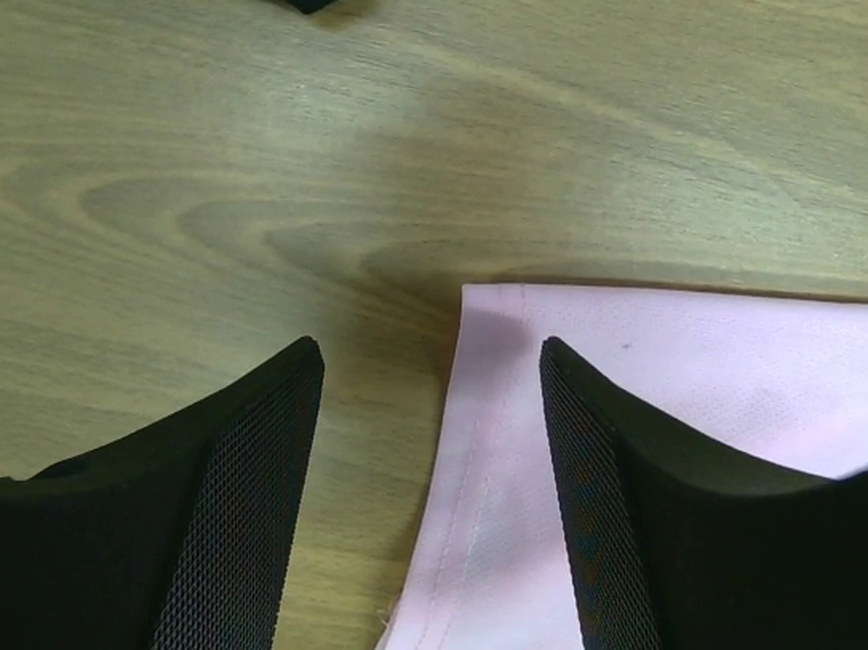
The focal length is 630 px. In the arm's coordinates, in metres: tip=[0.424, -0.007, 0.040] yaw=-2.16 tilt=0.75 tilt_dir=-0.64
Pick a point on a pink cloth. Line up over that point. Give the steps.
Pink cloth: at (827, 390)
Spot straight below the gripper: (428, 320)
Error right in the picture ≈ 0.118 m
Error up in the picture ≈ -0.024 m
Picture right, in the arm's axes = (cos(yaw), sin(yaw)) = (cos(-2.16), sin(-2.16)) = (-0.556, -0.831)
Picture up, in the arm's axes = (-sin(yaw), cos(yaw)) = (0.831, -0.556)
Move = error right * picture right + error up * picture up = 0.118 * (-0.556, -0.831) + (-0.024) * (0.831, -0.556) = (-0.086, -0.085) m
Goal = tip + move = (0.424, -0.007) + (-0.086, -0.085) = (0.338, -0.092) m
Length of the move = sqrt((-0.086)^2 + (-0.085)^2) = 0.121 m
Lined up before the move (within 0.02 m)? 0.121 >= 0.02, so no
